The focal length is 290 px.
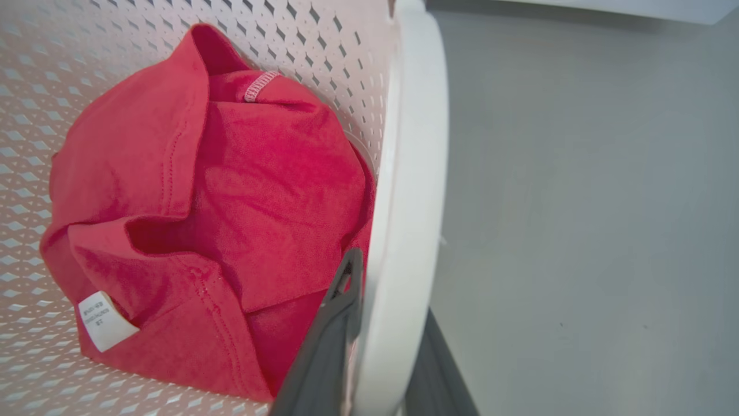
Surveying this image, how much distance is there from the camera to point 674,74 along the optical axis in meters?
0.194

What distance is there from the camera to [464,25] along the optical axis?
216 millimetres

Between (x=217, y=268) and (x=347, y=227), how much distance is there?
76 millimetres

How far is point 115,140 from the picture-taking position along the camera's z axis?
0.156m

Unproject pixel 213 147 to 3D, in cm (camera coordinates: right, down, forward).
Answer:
(-8.6, -3.4, 15.7)

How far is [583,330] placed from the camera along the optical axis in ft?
0.637

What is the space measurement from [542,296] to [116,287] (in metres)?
0.269

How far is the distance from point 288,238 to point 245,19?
119 millimetres

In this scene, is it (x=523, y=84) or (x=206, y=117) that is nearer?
(x=206, y=117)

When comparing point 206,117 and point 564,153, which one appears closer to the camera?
point 206,117

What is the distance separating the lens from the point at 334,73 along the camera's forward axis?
0.155m

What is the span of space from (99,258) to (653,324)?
0.351 meters

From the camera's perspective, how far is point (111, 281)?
150 millimetres

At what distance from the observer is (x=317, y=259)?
0.162 metres

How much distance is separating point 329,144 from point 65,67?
0.615 feet

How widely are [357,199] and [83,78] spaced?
208 mm

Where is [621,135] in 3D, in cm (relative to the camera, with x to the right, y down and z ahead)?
(18.7, -5.3, 20.1)

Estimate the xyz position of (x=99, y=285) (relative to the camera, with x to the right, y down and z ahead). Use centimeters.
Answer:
(-14.6, 4.3, 15.0)

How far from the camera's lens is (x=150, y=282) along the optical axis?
0.155m

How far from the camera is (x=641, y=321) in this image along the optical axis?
0.620ft
